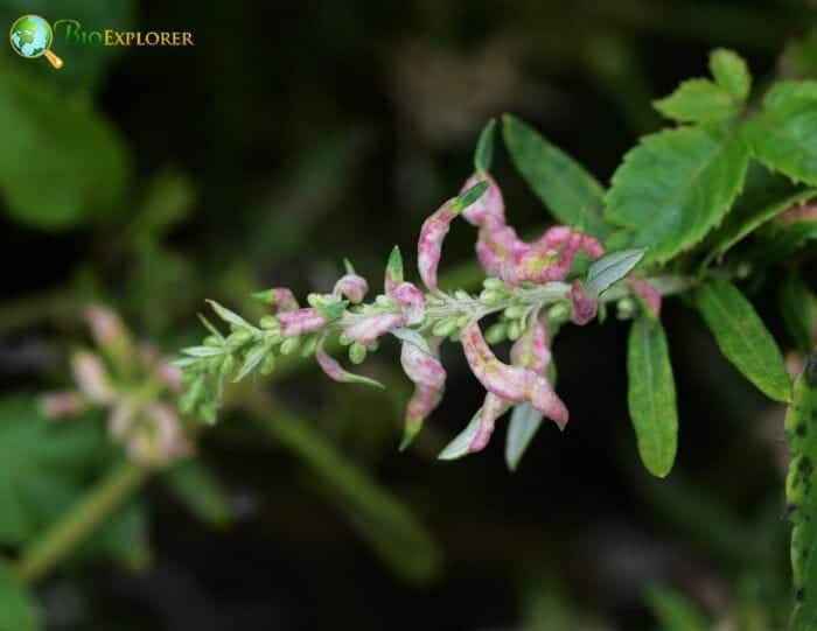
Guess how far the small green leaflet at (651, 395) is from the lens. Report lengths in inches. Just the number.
10.6
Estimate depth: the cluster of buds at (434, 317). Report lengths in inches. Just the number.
10.1
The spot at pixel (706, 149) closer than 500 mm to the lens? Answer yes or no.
Yes
